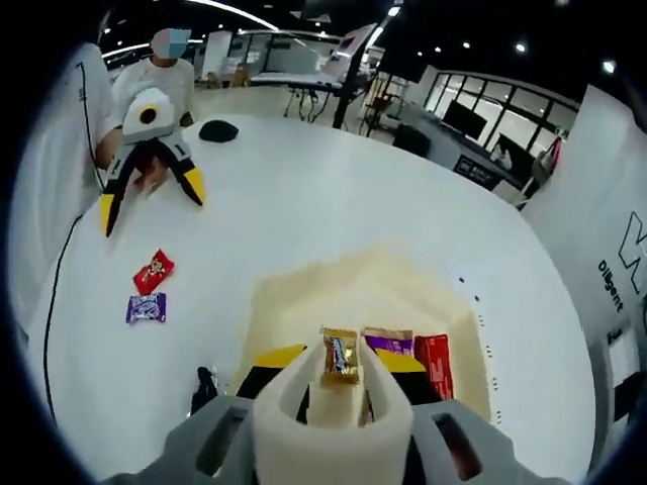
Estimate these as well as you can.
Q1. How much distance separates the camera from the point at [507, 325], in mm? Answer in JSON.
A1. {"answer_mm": 221}

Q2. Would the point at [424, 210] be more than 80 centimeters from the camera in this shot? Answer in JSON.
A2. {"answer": false}

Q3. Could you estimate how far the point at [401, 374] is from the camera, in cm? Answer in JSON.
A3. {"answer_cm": 7.3}

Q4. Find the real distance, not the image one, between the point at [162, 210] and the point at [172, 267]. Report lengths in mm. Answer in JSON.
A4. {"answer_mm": 106}

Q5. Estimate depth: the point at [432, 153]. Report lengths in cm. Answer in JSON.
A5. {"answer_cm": 210.4}

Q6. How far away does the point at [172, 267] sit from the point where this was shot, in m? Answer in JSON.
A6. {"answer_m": 0.153}

